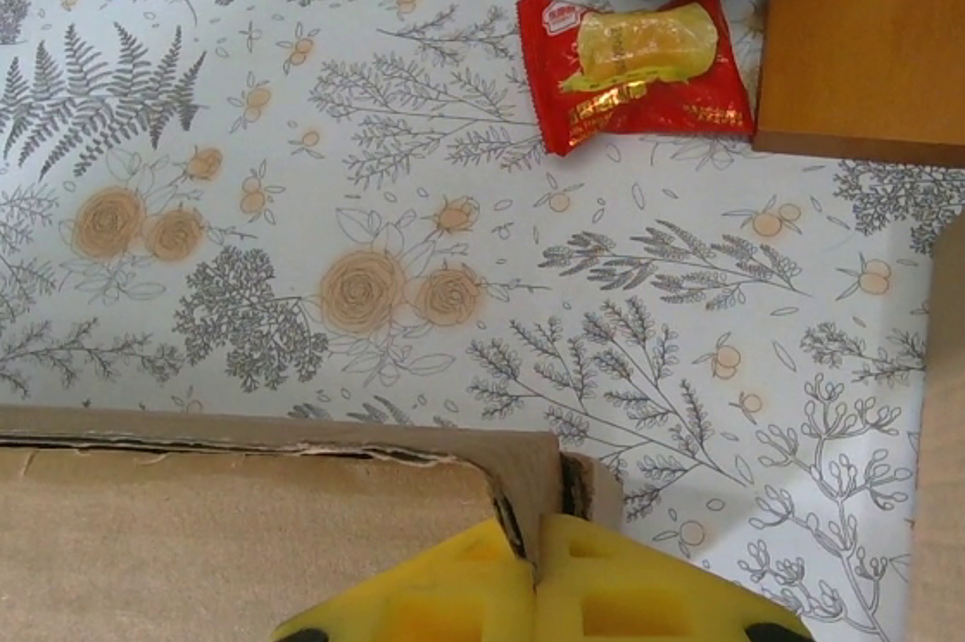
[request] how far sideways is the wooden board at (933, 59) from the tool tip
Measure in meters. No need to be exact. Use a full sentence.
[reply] Centering the tool tip on the wooden board at (933, 59) calls for a sideways translation of 0.17 meters right.
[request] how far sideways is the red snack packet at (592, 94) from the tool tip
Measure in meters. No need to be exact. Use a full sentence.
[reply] Centering the tool tip on the red snack packet at (592, 94) calls for a sideways translation of 0.03 meters right.
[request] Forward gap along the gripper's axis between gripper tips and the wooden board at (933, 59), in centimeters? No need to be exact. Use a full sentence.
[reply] For the fingertips to be even with the wooden board at (933, 59), the arm must advance 22 centimeters.
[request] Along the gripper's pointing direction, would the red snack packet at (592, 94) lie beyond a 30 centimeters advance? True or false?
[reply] False
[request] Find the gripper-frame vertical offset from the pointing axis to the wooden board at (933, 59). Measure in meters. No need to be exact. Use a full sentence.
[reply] The up/down move of the end effector in its own frame that lines it up with the wooden board at (933, 59) is 0.04 meters up.
